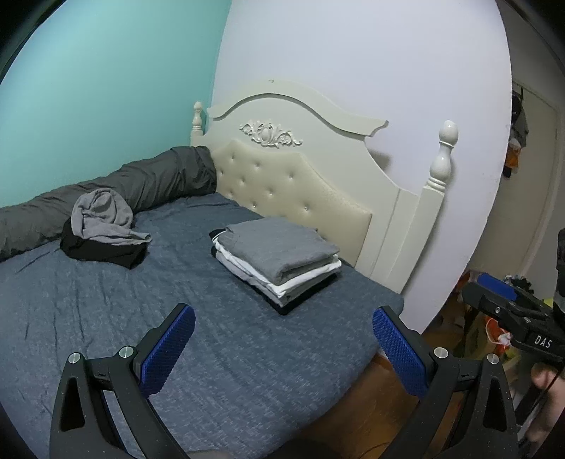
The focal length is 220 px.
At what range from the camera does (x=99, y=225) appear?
0.699 meters

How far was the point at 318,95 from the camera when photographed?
63.7cm

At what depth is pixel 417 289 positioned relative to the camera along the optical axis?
0.708 m

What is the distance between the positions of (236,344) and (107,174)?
49.69 inches

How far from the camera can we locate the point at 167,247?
30.85 inches

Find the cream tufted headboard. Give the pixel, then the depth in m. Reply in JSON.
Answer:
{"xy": [283, 184], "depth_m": 0.879}

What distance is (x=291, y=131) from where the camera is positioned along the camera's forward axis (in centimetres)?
78.1

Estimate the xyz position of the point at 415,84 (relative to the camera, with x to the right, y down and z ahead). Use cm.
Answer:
(44.8, -51.9, 48.4)

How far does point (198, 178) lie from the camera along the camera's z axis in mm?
1111

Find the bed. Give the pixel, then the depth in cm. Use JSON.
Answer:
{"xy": [106, 304], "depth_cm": 48.1}

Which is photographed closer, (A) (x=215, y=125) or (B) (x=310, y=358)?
(B) (x=310, y=358)

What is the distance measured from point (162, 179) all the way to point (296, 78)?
0.849m

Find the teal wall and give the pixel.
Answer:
(88, 88)

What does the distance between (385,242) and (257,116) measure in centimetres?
75.5

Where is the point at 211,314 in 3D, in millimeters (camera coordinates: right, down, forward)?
(-194, 206, 548)

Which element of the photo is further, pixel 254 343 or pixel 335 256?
pixel 335 256

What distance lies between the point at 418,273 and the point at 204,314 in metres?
0.745

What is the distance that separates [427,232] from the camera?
543 mm

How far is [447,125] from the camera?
0.402 meters

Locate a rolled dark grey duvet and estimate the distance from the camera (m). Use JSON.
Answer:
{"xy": [141, 184], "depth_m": 0.950}

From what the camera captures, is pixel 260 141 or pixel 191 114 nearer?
pixel 260 141
